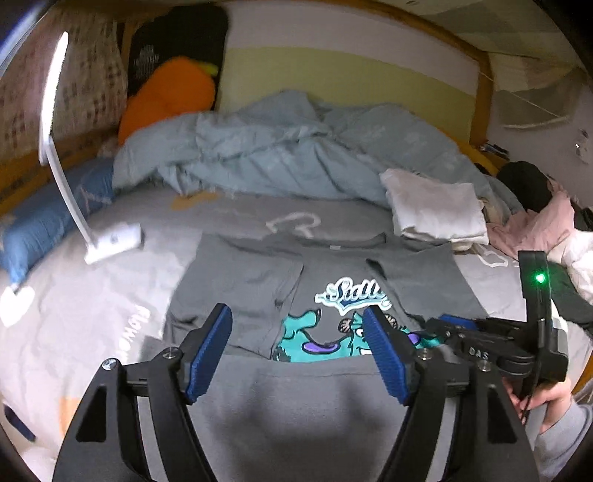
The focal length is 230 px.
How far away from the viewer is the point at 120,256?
32.8 centimetres

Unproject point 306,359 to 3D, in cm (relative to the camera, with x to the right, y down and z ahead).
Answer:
(1.2, 12.5, 23.3)

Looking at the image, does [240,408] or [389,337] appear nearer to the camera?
[389,337]

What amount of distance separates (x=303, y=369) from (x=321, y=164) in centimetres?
51.7

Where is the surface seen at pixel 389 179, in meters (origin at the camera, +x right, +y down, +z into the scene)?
(0.229, -0.168, 0.508)

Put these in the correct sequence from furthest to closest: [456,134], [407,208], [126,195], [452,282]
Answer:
[456,134]
[126,195]
[407,208]
[452,282]

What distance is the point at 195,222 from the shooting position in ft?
1.500

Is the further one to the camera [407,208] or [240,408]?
[407,208]

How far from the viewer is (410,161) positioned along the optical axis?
70.5 cm

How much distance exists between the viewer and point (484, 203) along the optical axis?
20.25 inches

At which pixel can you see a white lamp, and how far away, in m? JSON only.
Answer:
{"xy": [111, 241], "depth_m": 0.339}

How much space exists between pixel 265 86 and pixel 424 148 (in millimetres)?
755

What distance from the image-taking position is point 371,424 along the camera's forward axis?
0.554 feet

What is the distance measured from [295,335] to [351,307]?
0.293 ft

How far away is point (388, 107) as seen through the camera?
0.823 meters

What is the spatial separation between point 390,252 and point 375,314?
1.115 feet

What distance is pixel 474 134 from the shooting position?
3.151 feet

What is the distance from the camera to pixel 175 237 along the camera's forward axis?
1.311 feet
